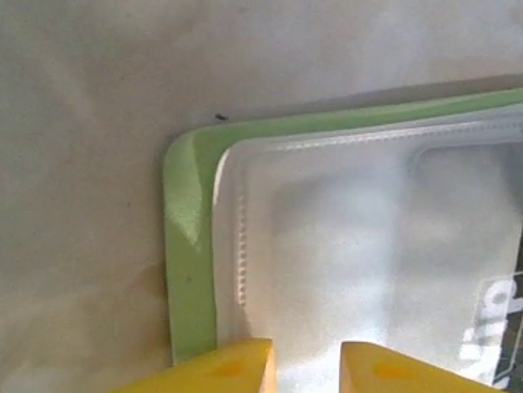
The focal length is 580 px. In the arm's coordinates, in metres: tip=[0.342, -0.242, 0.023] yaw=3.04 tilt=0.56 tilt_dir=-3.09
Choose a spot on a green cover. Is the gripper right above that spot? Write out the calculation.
Green cover: at (190, 162)
Going straight down, the gripper lands at: (290, 349)
Gap right in the picture ≈ -0.015 m
Gap up in the picture ≈ 0.037 m
Picture right, in the arm's axes = (cos(yaw), sin(yaw)) = (cos(3.04), sin(3.04)) = (-0.995, 0.101)
Picture up, in the arm's axes = (-sin(yaw), cos(yaw)) = (-0.101, -0.995)
Move = gap right · picture right + gap up · picture up = -0.015 · (-0.995, 0.101) + 0.037 · (-0.101, -0.995) = (0.011, -0.038) m
New position = tip + move = (0.342, -0.242) + (0.011, -0.038) = (0.353, -0.280) m
Distance to move = √(0.011² + (-0.038)²) = 0.040 m
Lined up (within 0.02 m)? 0.040 ≥ 0.02, so no
